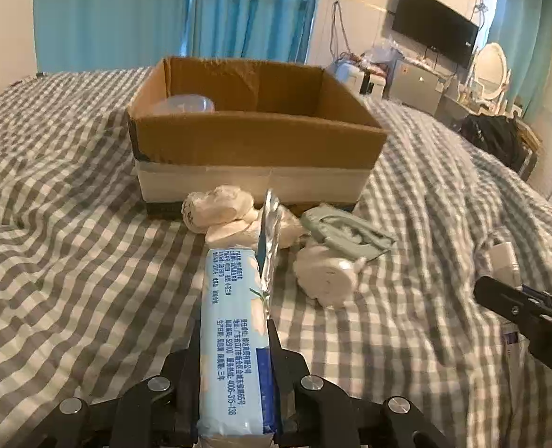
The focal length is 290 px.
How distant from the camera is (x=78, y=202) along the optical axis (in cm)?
22.8

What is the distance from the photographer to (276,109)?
38.9cm

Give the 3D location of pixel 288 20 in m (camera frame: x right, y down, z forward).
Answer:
(0.163, -1.570, 1.830)

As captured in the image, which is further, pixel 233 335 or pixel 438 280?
pixel 438 280

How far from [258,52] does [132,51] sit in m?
1.15

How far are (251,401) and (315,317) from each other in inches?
5.89

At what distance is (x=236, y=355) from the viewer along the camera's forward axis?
0.250 feet

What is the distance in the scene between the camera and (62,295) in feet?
0.55

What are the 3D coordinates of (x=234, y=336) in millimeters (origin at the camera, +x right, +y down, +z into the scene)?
(-12, 33, 81)

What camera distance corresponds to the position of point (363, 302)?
0.23 metres

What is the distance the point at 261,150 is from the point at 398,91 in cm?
189.3

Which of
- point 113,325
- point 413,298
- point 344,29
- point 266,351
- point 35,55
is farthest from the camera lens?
point 344,29

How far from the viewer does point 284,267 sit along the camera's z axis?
240mm

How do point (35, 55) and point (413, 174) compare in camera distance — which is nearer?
point (413, 174)

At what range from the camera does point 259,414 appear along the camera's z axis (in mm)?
65

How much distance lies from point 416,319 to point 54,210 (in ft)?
1.11

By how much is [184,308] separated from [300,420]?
15.0 centimetres

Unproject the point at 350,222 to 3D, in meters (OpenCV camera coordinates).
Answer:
(0.062, -0.002, 0.235)

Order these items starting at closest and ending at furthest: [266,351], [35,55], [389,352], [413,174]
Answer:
[266,351]
[389,352]
[413,174]
[35,55]

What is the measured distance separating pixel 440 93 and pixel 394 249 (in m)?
1.99

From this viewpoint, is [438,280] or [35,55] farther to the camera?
[35,55]

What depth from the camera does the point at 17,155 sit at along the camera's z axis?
261 millimetres

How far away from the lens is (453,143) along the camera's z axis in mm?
522
